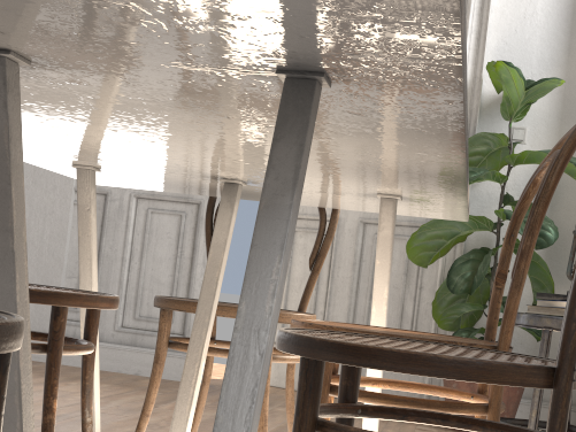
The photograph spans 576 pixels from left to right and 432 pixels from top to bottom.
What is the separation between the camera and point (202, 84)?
50.4 inches

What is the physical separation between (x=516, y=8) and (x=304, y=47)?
4.04 metres

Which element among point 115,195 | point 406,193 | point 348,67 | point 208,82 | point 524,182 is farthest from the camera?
point 115,195

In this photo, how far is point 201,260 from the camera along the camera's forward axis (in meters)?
5.02

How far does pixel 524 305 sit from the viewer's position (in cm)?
471

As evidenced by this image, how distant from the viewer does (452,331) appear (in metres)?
4.62

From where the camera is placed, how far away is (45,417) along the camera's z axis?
2007 millimetres

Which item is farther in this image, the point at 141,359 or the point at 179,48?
the point at 141,359

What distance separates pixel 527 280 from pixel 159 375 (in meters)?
2.55

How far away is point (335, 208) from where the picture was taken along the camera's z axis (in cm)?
288

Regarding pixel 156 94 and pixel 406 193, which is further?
pixel 406 193

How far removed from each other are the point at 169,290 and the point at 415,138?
3.67 m

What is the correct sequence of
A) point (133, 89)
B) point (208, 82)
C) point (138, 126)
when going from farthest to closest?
point (138, 126) > point (133, 89) > point (208, 82)

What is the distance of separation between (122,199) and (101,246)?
26cm

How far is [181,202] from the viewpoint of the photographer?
200 inches

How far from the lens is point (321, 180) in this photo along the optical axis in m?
2.21

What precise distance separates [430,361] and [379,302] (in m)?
1.17

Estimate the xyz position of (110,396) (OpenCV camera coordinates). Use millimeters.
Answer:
(-706, 721, 4012)

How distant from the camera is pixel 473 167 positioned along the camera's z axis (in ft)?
15.3

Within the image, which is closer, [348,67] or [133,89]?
[348,67]

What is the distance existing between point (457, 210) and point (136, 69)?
4.74ft

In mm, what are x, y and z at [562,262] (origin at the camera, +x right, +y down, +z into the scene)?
(1254, 215, 4702)

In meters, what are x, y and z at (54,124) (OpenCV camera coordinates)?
(-0.41, -0.16, 1.80)
